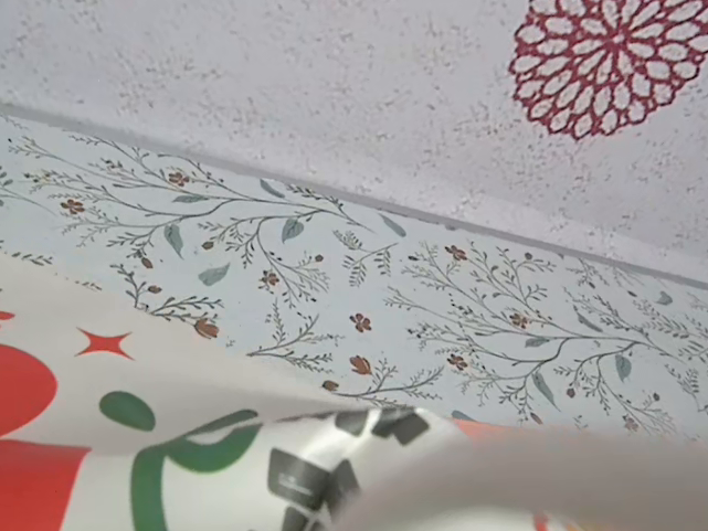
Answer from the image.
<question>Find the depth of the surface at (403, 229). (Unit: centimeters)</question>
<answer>63.6</answer>
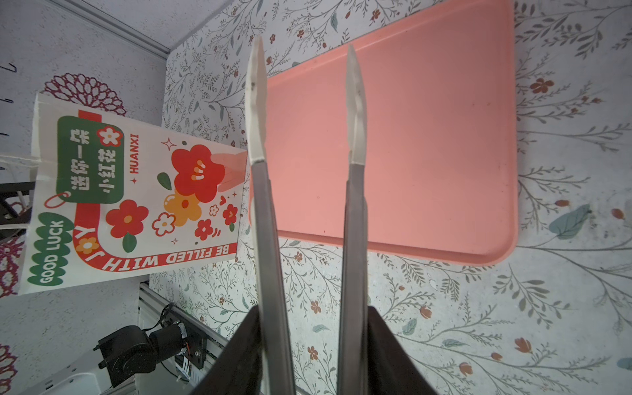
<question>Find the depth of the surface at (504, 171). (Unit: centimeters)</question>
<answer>21.7</answer>
